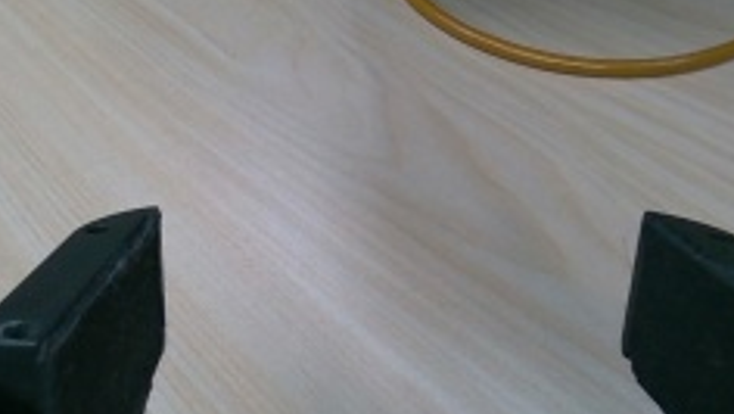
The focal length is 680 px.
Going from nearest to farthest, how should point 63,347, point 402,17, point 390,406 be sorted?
point 63,347 → point 390,406 → point 402,17

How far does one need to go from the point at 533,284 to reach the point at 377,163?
0.057 metres

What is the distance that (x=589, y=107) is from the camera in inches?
8.29

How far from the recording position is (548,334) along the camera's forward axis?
16.7 centimetres

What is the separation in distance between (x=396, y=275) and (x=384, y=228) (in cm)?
1.5

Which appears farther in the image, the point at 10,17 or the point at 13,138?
the point at 10,17

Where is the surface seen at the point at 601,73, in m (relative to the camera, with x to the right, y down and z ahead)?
(0.074, -0.042, 0.217)

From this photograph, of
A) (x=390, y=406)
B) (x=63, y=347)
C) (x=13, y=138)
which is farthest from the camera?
(x=13, y=138)

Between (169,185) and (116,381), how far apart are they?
125mm

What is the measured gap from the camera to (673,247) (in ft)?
0.294

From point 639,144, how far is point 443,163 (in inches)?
2.26

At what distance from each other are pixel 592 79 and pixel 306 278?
11.3 centimetres

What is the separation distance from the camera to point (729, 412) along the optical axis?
3.16 inches

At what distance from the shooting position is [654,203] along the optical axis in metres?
0.189

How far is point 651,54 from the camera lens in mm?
224

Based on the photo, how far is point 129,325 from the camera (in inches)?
3.25

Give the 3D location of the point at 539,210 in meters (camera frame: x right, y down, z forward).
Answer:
(0.047, 0.001, 0.189)

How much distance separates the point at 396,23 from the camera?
0.235 metres

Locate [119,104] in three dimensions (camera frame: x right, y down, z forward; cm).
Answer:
(-8.2, -3.4, 21.8)

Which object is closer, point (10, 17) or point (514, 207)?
point (514, 207)

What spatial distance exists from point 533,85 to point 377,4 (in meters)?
0.064

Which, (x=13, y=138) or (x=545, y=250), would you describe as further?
(x=13, y=138)

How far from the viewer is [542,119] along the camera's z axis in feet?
0.682
